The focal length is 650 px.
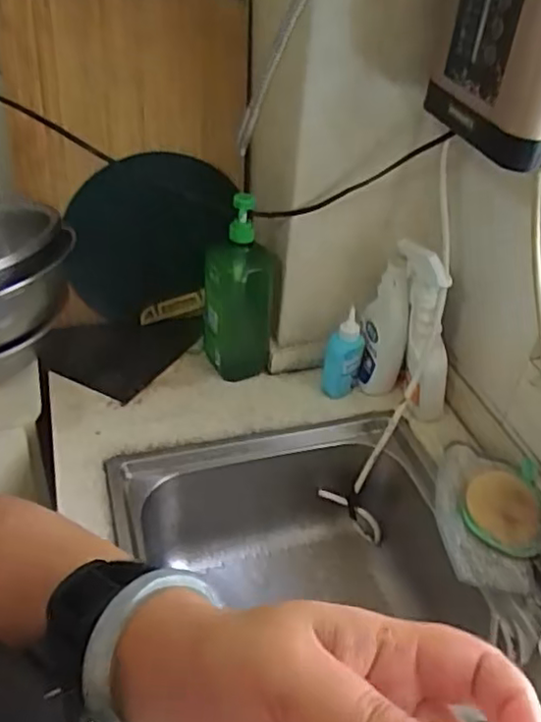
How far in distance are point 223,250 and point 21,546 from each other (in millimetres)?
596

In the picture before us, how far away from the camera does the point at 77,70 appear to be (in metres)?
0.883

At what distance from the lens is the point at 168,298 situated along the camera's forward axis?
1.071 metres

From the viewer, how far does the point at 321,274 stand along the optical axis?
0.953m

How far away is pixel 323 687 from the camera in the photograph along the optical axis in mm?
216

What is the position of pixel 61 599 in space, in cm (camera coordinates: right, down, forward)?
(-9.8, 11.2, 30.8)

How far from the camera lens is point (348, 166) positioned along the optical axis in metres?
0.896

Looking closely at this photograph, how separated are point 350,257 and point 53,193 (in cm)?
44.3

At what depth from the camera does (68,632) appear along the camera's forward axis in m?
0.298

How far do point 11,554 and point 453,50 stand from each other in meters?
0.637

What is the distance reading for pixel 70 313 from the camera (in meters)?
1.067

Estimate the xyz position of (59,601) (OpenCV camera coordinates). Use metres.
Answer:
(-0.099, 0.113, 0.309)

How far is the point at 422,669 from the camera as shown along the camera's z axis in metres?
0.234

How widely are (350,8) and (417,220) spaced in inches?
11.79

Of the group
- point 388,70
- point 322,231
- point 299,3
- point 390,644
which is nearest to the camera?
point 390,644

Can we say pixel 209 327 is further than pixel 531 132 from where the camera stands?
Yes

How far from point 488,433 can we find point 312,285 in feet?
1.098

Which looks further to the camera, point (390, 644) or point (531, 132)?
point (531, 132)

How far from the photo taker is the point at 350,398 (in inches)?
39.49

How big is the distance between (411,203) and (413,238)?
0.057m

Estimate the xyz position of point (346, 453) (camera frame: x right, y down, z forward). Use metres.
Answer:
(0.111, 0.135, 0.949)

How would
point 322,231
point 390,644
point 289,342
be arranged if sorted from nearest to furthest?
1. point 390,644
2. point 322,231
3. point 289,342

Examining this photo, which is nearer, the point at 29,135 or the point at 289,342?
the point at 29,135
